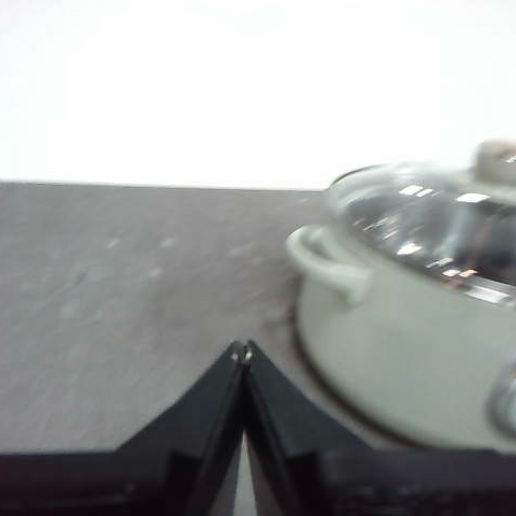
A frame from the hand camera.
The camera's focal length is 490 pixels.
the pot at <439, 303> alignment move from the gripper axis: right 4.6 inches; down 2.2 inches
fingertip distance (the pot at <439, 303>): 7.8 inches
